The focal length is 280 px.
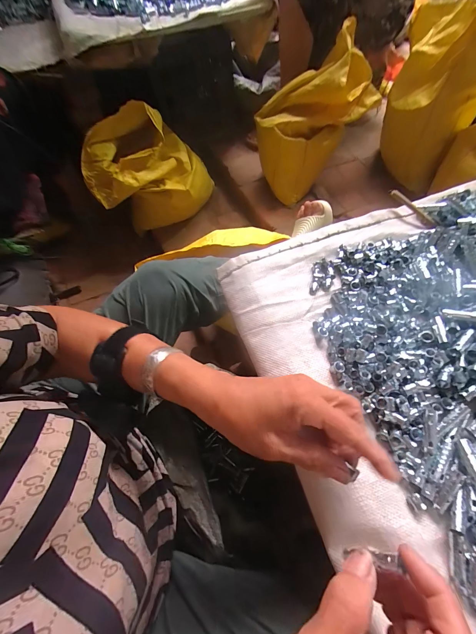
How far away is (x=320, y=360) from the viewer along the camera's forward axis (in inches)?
11.68

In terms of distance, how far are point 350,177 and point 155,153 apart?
766 mm

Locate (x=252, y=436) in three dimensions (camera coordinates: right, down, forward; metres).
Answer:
(0.011, 0.092, 0.212)

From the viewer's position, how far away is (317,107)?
85.5 centimetres

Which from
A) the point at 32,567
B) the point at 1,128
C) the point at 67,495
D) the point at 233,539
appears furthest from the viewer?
the point at 1,128

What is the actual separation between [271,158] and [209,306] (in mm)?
731

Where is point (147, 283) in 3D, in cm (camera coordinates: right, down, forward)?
(-14.4, -5.3, 44.0)

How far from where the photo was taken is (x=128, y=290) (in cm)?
44.1

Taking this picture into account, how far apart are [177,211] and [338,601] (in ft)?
3.27

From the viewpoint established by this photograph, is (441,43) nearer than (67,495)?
No

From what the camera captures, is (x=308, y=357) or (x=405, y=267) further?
(x=405, y=267)

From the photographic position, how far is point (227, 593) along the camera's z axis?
292 mm

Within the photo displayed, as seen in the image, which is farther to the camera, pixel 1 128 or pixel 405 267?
pixel 1 128

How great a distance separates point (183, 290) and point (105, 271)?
92.2 centimetres

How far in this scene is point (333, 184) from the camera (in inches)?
42.69

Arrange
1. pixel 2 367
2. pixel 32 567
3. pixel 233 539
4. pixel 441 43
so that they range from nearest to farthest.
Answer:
pixel 32 567 → pixel 2 367 → pixel 233 539 → pixel 441 43

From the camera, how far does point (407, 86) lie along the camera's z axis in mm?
893

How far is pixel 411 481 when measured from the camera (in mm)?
247

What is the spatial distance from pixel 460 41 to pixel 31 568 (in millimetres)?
1349

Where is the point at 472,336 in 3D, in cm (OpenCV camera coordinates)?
(24.3, 2.0, 28.6)

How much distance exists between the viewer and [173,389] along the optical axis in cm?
24.3

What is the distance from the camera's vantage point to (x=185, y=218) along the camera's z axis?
3.293 feet

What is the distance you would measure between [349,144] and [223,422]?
1272 millimetres
